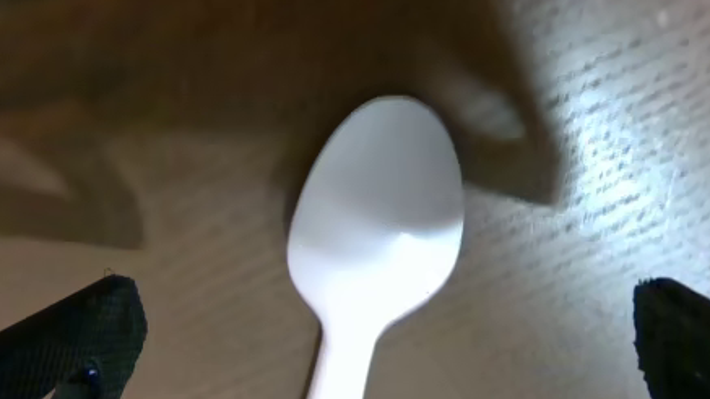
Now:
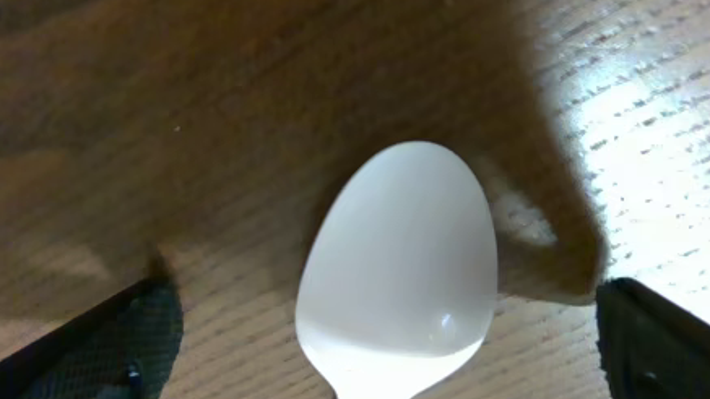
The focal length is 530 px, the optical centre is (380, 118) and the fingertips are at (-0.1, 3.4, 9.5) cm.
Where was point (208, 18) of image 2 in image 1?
out of view
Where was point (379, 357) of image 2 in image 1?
[361, 283]
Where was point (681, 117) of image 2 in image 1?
[622, 80]
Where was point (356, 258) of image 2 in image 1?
[342, 197]
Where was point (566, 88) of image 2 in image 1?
[525, 53]
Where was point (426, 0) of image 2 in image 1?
out of view
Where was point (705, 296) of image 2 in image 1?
[644, 238]
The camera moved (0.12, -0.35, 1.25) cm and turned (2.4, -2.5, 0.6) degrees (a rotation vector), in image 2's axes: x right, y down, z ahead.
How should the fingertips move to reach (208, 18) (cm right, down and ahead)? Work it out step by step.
Match in image 1: out of view, so can't triangulate
Depth ≈ 7.6 cm
Right of the camera = (x - centre x) × depth / focal length = (208 - 380) × 7.6 / 530 = -2.5 cm
Down from the camera = (y - centre y) × depth / focal length = (18 - 118) × 7.6 / 530 = -1.4 cm
From the fingertips = (right, down, depth) - fingertips = (-2.5, -1.4, 7.6) - (-0.1, 3.4, 9.5) = (-2.4, -4.8, -1.9) cm
Is that point where the fingertips would close? no
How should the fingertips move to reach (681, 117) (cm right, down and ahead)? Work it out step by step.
Match in image 1: (622, 80)
Lens distortion: small
With the camera's turn undone = (622, 80) rotated by (-2.4, 2.5, -0.6) degrees = (650, 99)
Shift in x = 650 - 681 = -31 px
Pixels from centre = 650 - 380 = 270 px
Depth = (focal length × move right - pixels from centre × move ahead) / shift = (530 × 0.12 - 270 × 1.25) / (-31) = (63.6 - 337.5) / (-31) = -273.9 / (-31) = 8.8 cm
Right of the camera = (x - centre x) × depth / focal length = (681 - 380) × 8.8 / 530 = 5.0 cm
Down from the camera = (y - centre y) × depth / focal length = (117 - 118) × 8.8 / 530 = 0.0 cm
From the fingertips = (right, down, depth) - fingertips = (5.0, 0.0, 8.8) - (-0.1, 3.4, 9.5) = (5.1, -3.4, -0.7) cm
Is that point where the fingertips would close? no
